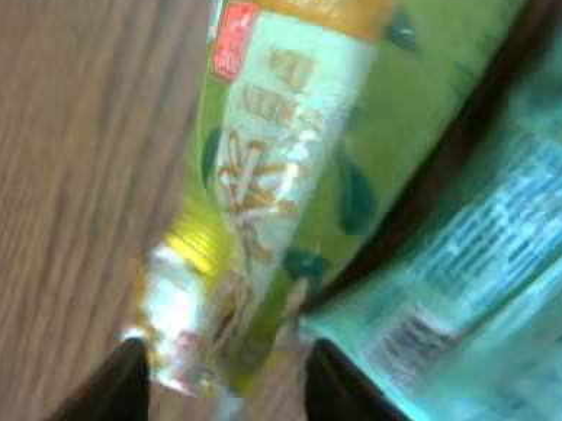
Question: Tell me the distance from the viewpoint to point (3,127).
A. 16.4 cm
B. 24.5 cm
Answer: A.

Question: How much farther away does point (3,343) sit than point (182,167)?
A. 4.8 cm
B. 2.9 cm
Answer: A.

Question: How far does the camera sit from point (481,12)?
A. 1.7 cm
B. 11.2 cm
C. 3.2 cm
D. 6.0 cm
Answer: B.

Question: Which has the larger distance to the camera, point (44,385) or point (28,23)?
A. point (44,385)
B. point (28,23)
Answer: A.

